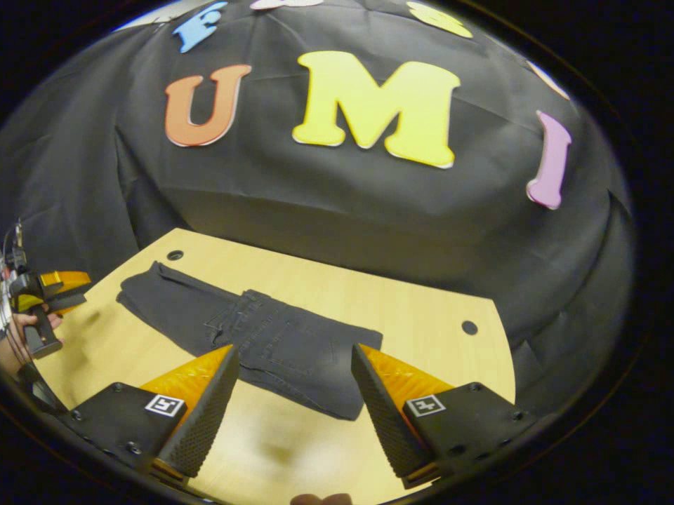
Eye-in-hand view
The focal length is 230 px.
(1) How far into the scene is the jeans @ <267, 343>, counting from the camera?
Solution: It's about 34.3 centimetres away.
(2) Which is nearer in depth, the point at <457, 277> or the point at <378, 121>?
Solution: The closer one is the point at <378, 121>.
(3) depth check: the point at <312, 360> beyond the point at <302, 121>? Answer yes or no.
Solution: no
(4) Depth-wise, the point at <135, 146> or the point at <179, 327>: which comes first?
Solution: The closer one is the point at <179, 327>.
(5) What distance is the point at <326, 157> from the camera at?
Solution: Looks like 47.0 centimetres.
(6) distance from the point at <302, 121> to the jeans @ <267, 343>?
Solution: About 53.2 centimetres, straight-line.
